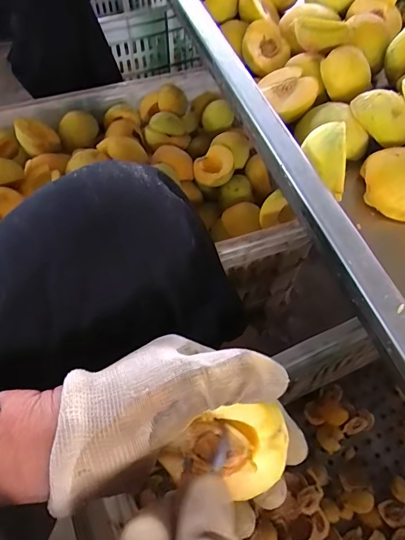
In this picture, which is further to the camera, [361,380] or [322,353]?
[361,380]

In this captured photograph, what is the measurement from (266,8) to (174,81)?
0.227 meters

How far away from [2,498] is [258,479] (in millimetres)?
125

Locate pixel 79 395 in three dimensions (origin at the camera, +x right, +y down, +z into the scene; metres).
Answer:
(-0.057, 0.059, 0.186)

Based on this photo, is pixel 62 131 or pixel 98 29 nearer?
pixel 62 131

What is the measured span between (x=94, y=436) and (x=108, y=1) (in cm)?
117.8

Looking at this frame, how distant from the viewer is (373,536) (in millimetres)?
535

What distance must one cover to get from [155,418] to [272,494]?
8.7cm

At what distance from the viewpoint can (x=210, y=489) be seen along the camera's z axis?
0.571ft

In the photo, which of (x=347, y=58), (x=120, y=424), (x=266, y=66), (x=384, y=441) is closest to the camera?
(x=120, y=424)

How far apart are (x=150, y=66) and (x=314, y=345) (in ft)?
2.425

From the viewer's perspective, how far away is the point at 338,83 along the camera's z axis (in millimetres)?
373

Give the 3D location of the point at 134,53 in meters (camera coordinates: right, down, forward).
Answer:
(-0.141, -0.449, 0.830)

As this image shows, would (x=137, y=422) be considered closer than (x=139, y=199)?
Yes

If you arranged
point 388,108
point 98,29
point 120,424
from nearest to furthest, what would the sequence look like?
point 120,424 < point 388,108 < point 98,29

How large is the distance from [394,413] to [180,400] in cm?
57.0

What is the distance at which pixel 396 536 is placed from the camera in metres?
0.538

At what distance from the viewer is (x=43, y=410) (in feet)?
0.619

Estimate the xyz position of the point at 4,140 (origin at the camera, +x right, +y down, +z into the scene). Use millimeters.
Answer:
(-306, -199, 618)

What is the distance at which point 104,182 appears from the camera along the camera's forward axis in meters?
0.238

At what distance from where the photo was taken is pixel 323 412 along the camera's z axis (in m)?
0.620

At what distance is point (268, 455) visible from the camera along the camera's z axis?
0.204m

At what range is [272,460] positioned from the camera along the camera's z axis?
20.4 centimetres
